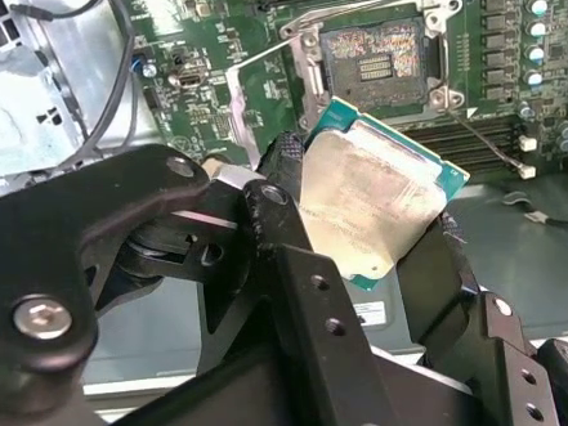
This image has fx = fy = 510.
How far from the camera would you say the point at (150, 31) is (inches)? 12.0 in
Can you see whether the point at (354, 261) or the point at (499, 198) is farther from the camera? The point at (499, 198)
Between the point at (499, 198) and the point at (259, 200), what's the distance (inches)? 10.5 in
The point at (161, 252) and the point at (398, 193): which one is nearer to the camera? The point at (161, 252)
